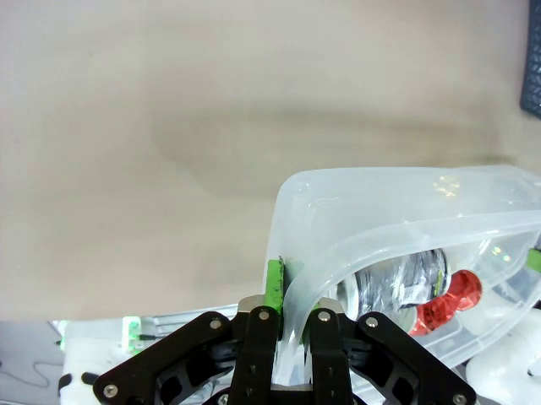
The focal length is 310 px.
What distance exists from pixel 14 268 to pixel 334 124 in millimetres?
442

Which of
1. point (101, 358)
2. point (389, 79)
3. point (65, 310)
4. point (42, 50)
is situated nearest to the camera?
point (42, 50)

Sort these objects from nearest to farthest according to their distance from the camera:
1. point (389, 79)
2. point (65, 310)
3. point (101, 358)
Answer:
point (389, 79) → point (65, 310) → point (101, 358)

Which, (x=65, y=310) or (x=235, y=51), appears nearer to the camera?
(x=235, y=51)

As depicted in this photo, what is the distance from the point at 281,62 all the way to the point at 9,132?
0.944ft

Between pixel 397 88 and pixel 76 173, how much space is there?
14.15 inches

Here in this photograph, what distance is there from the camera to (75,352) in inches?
16.52

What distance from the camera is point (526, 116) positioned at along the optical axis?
386 millimetres

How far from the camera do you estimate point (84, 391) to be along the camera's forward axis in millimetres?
357

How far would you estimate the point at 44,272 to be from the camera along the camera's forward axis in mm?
313

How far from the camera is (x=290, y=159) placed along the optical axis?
32.4cm

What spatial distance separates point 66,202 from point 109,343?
321 mm

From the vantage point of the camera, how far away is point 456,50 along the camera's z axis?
299mm

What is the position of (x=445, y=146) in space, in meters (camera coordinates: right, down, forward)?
(0.239, -0.083, 0.369)

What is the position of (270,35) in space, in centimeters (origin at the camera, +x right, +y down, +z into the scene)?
(-0.1, -15.9, 25.3)

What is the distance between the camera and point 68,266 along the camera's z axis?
0.32m

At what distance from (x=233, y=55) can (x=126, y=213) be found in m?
0.20

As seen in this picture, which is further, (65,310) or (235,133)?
(65,310)

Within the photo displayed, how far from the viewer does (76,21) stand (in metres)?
0.20

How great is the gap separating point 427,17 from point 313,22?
0.14 meters

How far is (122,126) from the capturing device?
261 millimetres

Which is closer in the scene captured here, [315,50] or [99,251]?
[315,50]

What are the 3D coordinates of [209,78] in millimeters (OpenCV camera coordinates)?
(-57, -119, 261)
